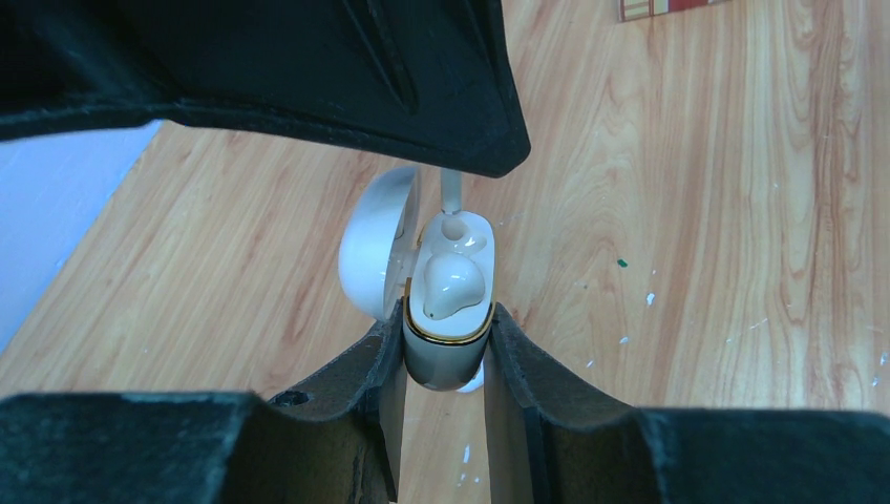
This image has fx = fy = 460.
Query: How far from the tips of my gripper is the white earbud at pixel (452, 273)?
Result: 0.04 m
